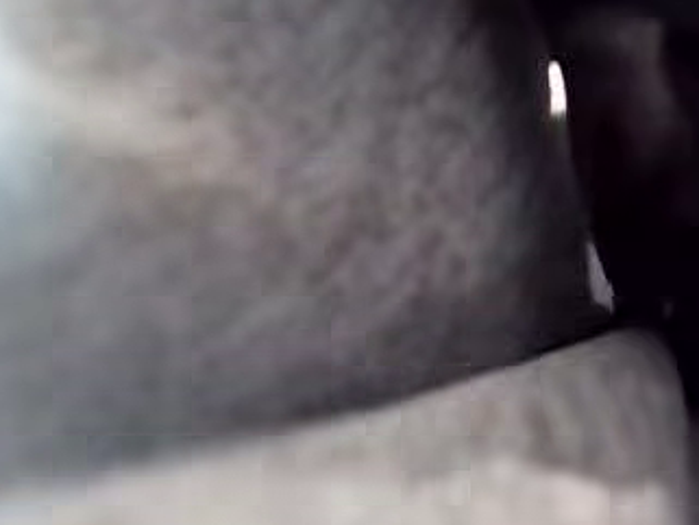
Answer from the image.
distance camera to pixel (316, 118) ... 6 centimetres
sensor-to-pixel (351, 44) distance ... 7 centimetres
distance camera to pixel (199, 131) ... 6 centimetres
distance from camera to pixel (160, 314) ... 5 centimetres
